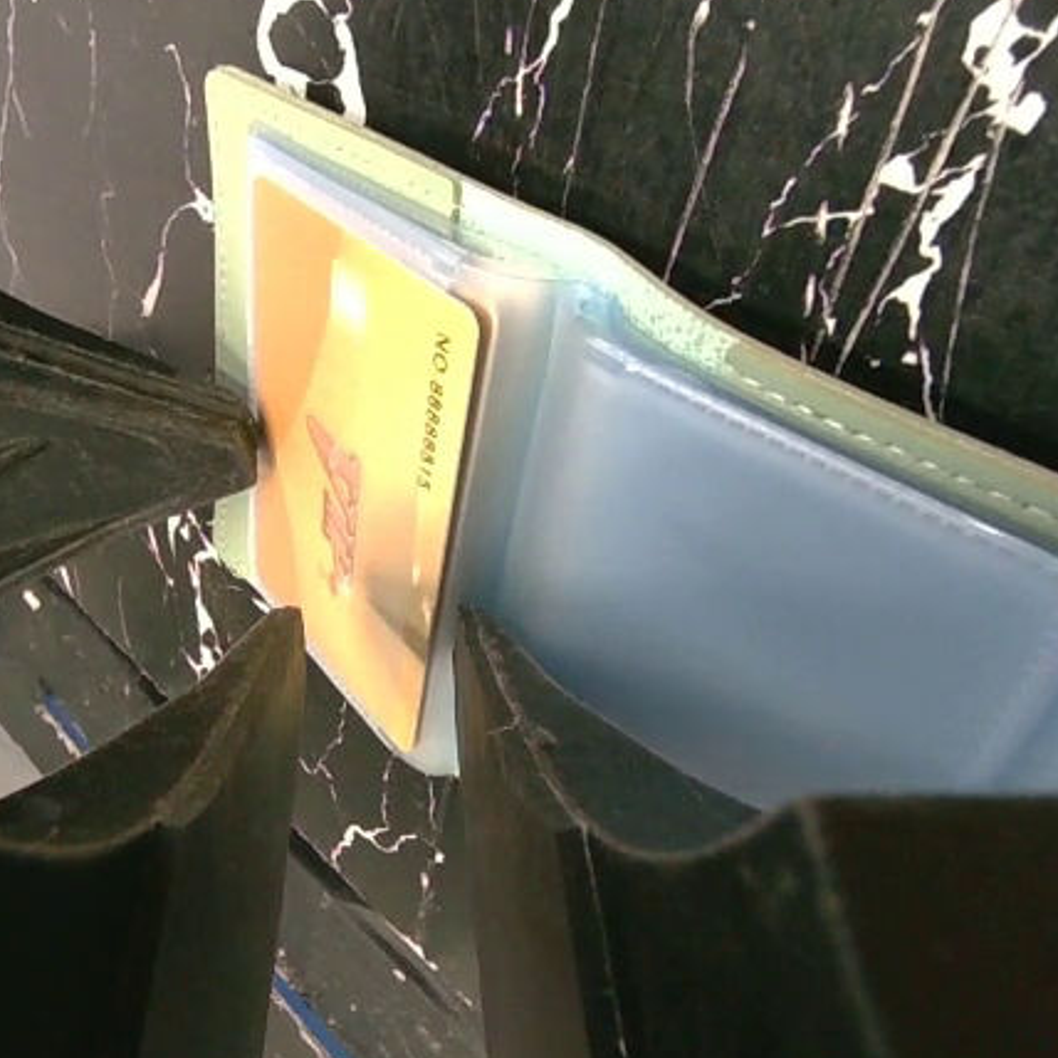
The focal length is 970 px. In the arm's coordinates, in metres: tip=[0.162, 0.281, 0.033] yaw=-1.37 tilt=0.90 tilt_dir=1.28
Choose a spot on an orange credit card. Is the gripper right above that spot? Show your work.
Orange credit card: at (367, 349)
Where the gripper would land: (404, 621)
Offset right in the picture: about -0.008 m
Offset up in the picture: about 0.042 m
Picture right, in the arm's axes = (cos(yaw), sin(yaw)) = (cos(-1.37), sin(-1.37)) = (0.199, -0.980)
Picture up, in the arm's axes = (-sin(yaw), cos(yaw)) = (0.980, 0.199)
Move = offset right * picture right + offset up * picture up = -0.008 * (0.199, -0.980) + 0.042 * (0.980, 0.199) = (0.040, 0.016) m
Target = tip + move = (0.162, 0.281) + (0.040, 0.016) = (0.202, 0.297) m
Distance to move = sqrt(0.040^2 + 0.016^2) = 0.043 m
Lined up (within 0.02 m)? 0.043 >= 0.02, so no
